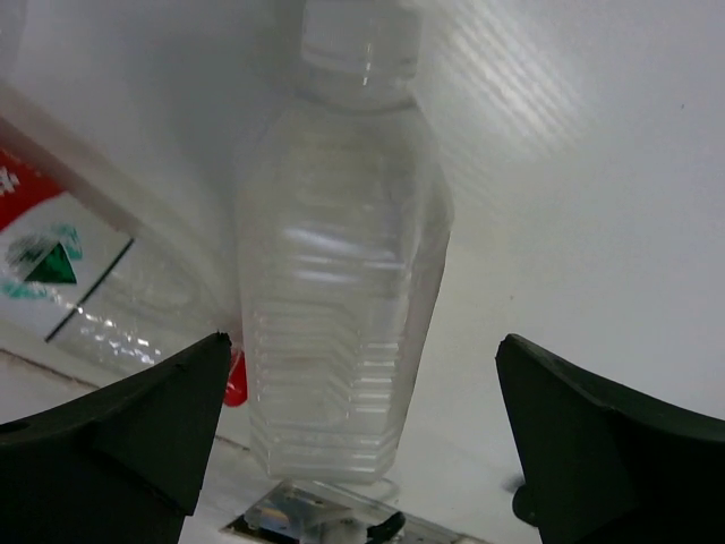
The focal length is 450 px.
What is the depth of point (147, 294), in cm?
26.1
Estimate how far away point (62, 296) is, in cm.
19.1
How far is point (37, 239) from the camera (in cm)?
18.5
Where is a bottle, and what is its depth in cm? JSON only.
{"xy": [104, 295], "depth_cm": 20.5}
